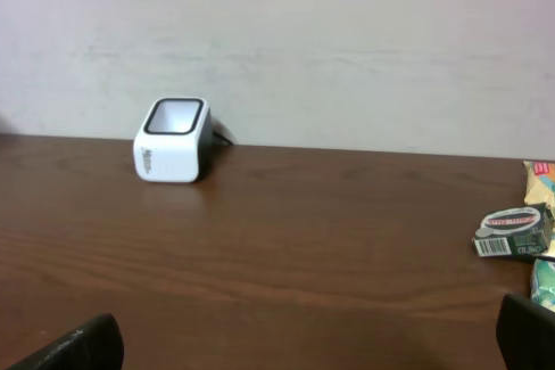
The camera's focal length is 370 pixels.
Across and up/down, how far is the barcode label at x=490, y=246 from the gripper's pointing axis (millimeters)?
It's 187 mm to the right and 118 mm down in the gripper's frame.
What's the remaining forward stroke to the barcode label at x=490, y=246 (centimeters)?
Still 24.1 cm.
